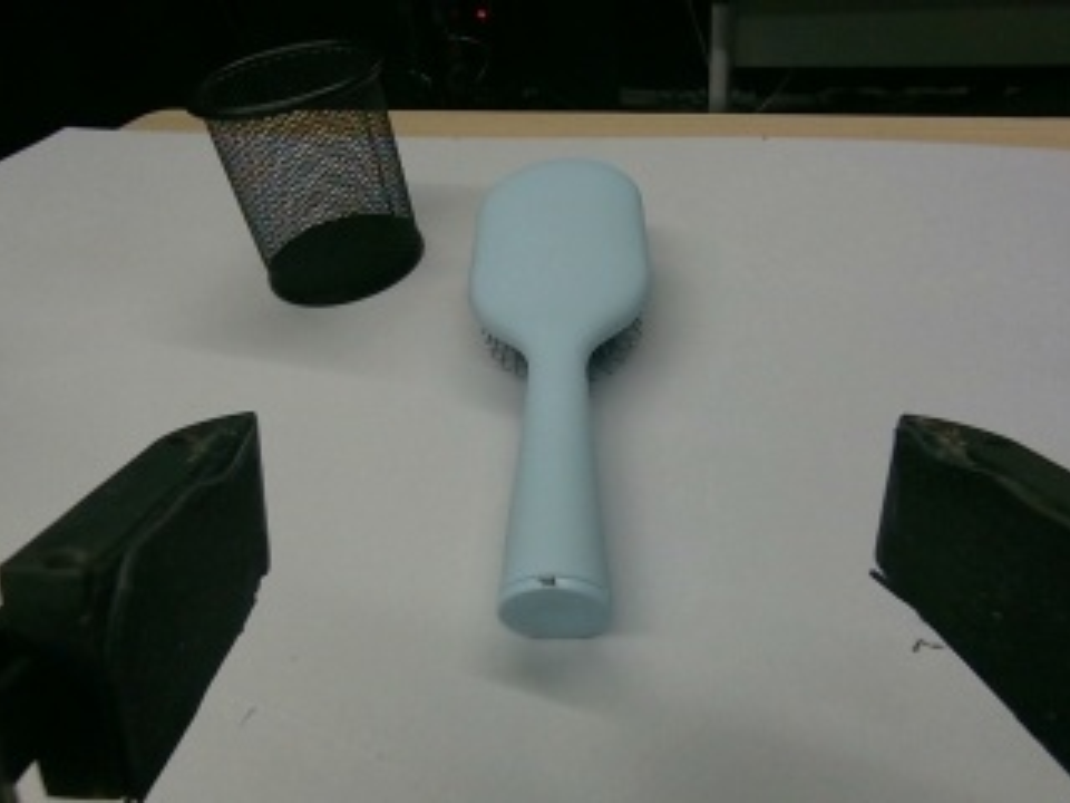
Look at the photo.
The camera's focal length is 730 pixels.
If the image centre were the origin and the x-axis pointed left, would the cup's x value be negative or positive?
Positive
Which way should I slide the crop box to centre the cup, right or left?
Left
